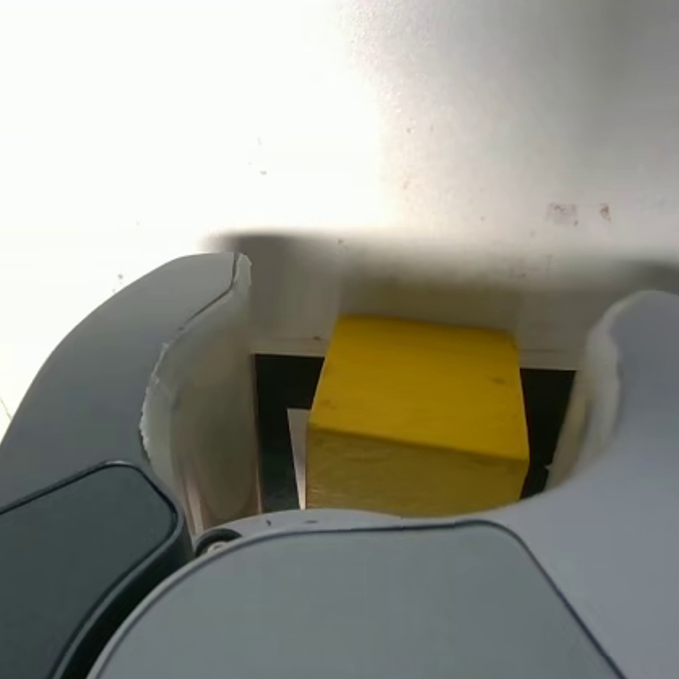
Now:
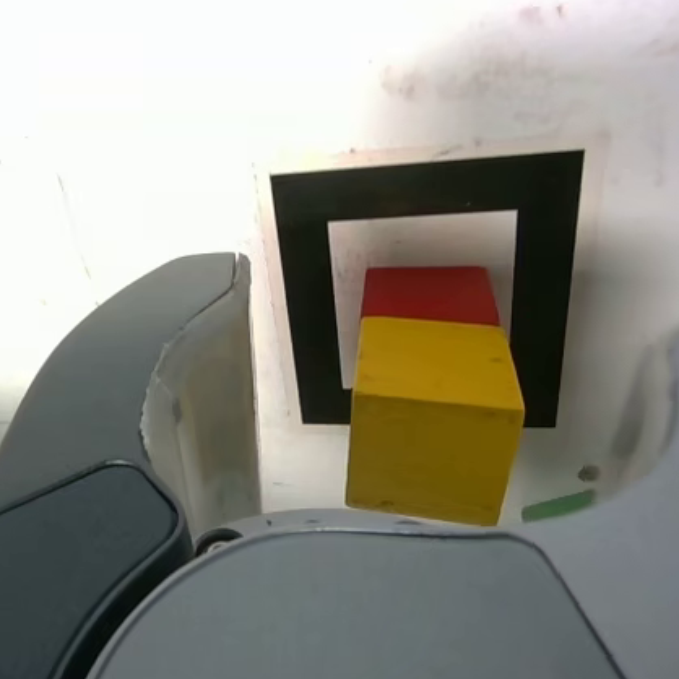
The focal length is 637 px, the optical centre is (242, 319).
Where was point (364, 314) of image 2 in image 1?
hidden
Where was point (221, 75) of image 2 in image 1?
[146, 237]
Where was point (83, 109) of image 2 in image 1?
out of view
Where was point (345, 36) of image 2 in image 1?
[302, 209]
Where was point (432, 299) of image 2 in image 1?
hidden
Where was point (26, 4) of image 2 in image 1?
out of view
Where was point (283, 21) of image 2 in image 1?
[221, 184]
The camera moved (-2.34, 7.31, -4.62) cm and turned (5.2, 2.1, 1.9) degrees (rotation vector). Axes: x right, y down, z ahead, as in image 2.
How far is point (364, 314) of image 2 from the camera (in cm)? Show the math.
Match in image 1: hidden, so can't triangulate
Depth ≈ 19.2 cm
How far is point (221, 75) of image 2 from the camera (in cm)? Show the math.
Match in image 1: (146, 237)
Lens distortion: small
Without the rotation = (146, 237) rotated by (-5.2, -2.1, -1.9) degrees = (121, 299)
Disparity in y = 299 − 75 = 224 px
Pixels from centre = 299 − 319 = -20 px
Depth = (focal length × move down − pixels from centre × move ahead) ÷ disparity = (637 × 7.31 − (-20) × (-4.62)) ÷ 224 = (4656.47 − 92.4) ÷ 224 = 4564.07 ÷ 224 = 20.4 cm
